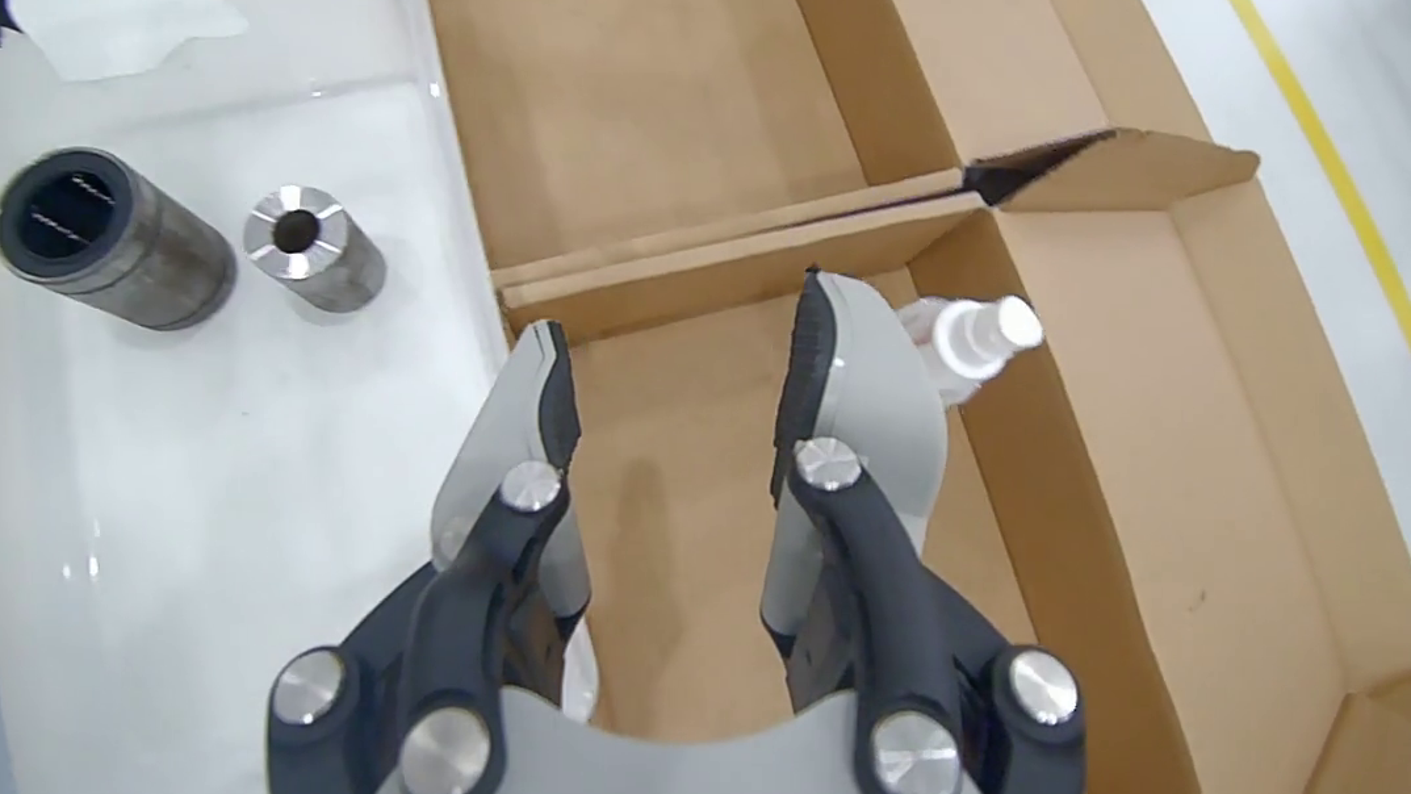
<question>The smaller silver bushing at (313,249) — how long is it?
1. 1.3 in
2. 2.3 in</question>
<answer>2. 2.3 in</answer>
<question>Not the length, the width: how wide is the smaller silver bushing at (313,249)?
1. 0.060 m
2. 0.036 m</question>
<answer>2. 0.036 m</answer>
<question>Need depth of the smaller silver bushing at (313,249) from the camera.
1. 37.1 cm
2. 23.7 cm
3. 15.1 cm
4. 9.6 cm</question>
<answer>2. 23.7 cm</answer>
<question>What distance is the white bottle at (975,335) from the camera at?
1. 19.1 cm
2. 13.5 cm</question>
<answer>1. 19.1 cm</answer>
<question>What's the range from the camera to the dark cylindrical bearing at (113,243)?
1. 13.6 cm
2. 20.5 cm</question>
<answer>2. 20.5 cm</answer>
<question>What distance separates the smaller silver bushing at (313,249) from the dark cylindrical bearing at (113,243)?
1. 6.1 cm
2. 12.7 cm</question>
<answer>1. 6.1 cm</answer>
